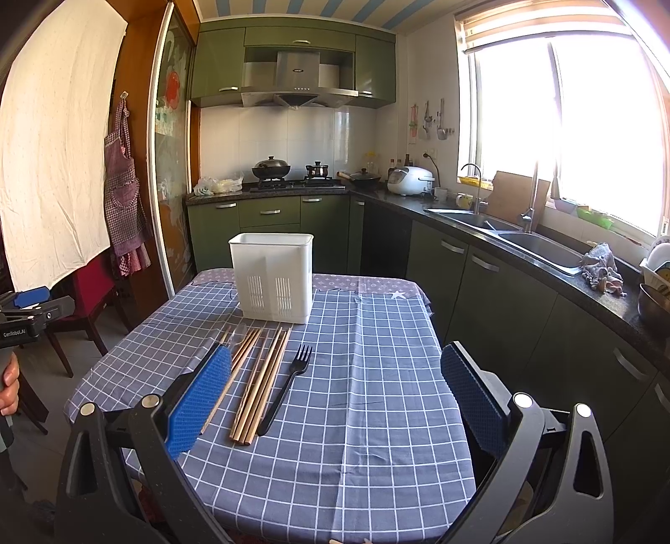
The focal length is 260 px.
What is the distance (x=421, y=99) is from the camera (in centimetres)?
164.3

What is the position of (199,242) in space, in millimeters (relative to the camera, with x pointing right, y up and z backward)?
(-1030, 264, -1795)

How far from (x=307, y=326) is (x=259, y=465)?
279 millimetres

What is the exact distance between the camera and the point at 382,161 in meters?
2.24

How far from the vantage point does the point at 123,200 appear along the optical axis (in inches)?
38.64

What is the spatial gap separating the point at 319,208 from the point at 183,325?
1636 millimetres

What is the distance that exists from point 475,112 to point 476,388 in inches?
76.54

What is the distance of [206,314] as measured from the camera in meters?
0.49

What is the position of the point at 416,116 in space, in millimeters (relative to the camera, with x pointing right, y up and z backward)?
(693, 1335, -1773)

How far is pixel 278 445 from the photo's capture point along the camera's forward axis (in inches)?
9.75

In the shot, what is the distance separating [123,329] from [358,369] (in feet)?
6.30

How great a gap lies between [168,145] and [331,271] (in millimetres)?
1633

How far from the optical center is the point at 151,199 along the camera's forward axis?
107.4 cm

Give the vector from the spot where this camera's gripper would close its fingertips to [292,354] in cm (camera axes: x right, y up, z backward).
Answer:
(-6.5, -8.9, -26.9)

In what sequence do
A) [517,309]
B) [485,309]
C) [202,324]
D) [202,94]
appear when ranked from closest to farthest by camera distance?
[202,324]
[517,309]
[485,309]
[202,94]

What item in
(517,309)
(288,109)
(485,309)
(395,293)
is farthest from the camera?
(288,109)

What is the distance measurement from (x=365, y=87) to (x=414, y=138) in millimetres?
616

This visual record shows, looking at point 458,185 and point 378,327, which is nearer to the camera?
point 378,327

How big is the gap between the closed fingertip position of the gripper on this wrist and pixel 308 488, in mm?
198

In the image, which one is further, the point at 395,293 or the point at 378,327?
the point at 395,293

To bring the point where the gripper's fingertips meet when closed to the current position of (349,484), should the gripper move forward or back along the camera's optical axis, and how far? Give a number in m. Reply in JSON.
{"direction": "forward", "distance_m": 0.075}

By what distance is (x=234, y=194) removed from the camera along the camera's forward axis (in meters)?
1.77

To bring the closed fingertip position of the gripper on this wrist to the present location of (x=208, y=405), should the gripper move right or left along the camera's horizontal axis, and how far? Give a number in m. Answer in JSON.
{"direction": "left", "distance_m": 0.050}

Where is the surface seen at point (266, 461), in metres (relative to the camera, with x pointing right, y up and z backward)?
(-0.074, -0.206, -0.226)

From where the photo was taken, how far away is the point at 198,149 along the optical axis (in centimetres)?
189.7

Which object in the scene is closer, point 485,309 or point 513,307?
point 513,307

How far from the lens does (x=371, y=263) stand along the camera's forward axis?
1.75 m
